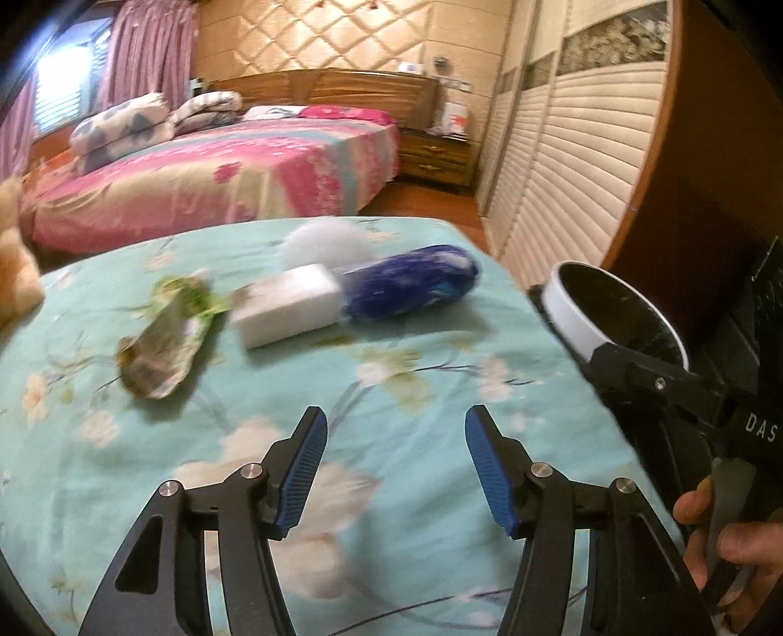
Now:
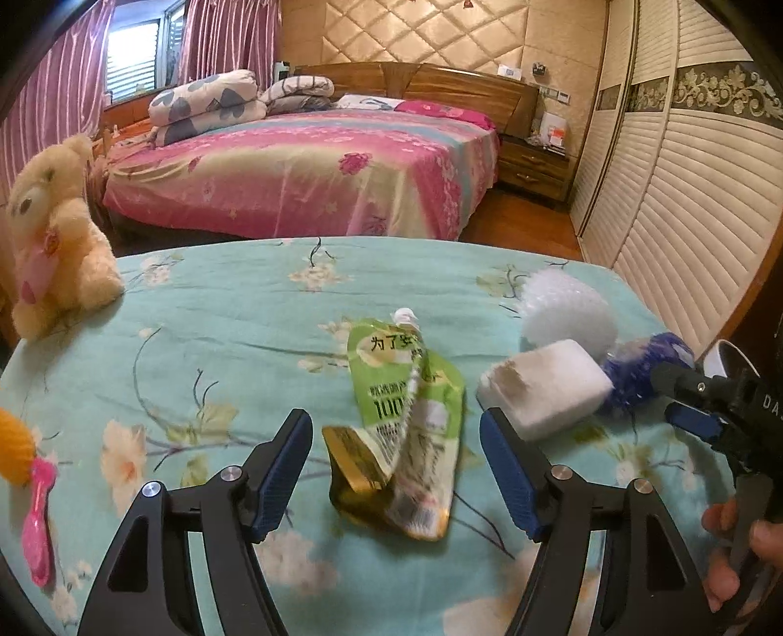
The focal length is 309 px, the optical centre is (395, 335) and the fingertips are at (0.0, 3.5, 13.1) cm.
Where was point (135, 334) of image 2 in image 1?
[49, 321]
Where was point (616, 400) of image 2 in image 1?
[355, 304]
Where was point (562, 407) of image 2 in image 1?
[273, 307]
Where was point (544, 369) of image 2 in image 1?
[275, 285]
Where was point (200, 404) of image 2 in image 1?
[78, 349]
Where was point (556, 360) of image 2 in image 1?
[290, 278]
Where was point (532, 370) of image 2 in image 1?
[265, 287]
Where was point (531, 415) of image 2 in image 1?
[243, 314]
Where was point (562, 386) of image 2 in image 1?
[282, 294]
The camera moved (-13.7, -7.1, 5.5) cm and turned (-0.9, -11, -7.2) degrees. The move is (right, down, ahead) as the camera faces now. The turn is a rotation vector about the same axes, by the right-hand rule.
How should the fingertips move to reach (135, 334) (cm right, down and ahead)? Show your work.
In image 1: (49, 321)
Lens distortion: too large to triangulate
Estimated depth: about 20.3 cm
Right of the camera: about -23.4 cm
Down from the camera: about -0.1 cm
From the fingertips = (right, down, depth) - fingertips = (-23.4, -0.1, 20.3) - (0.0, 3.5, 13.1) = (-23.4, -3.6, 7.2) cm
Would the fingertips close on that exact spot? no
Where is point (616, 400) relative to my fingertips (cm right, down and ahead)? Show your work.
In image 1: (355, 304)
Lens distortion: too large to triangulate
Estimated depth: about 15.8 cm
Right of the camera: about 14.2 cm
Down from the camera: about 4.2 cm
From the fingertips = (right, down, depth) - fingertips = (14.2, 4.2, 15.8) - (0.0, 3.5, 13.1) = (14.2, 0.7, 2.7) cm
Would the fingertips close on that exact spot? no
